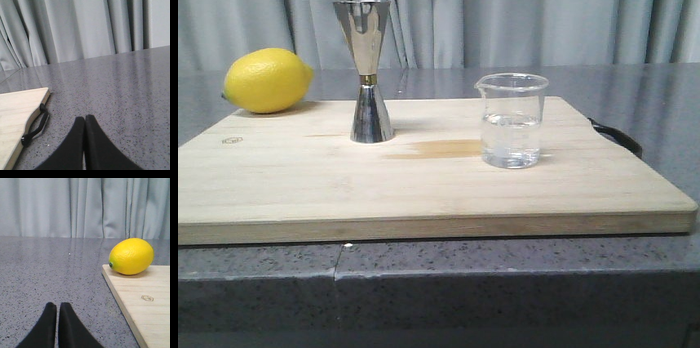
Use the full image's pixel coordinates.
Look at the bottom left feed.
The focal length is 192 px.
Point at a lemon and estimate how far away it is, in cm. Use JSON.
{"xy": [130, 256], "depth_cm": 33.6}
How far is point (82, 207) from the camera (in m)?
0.69
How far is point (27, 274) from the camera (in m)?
0.41
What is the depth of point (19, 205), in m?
0.71
